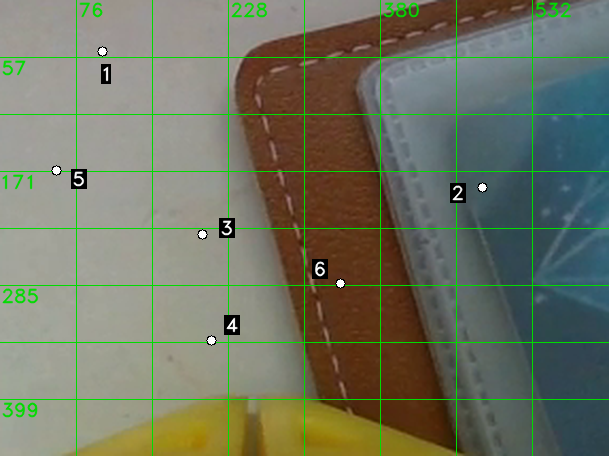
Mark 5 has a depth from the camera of 9.3 cm.
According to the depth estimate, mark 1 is 9.2 cm from the camera.
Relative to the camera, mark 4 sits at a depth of 9.5 cm.
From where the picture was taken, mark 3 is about 9.4 cm away.
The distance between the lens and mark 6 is 8.9 cm.
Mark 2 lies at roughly 8.4 cm from the camera.
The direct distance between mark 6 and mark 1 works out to 3.7 cm.
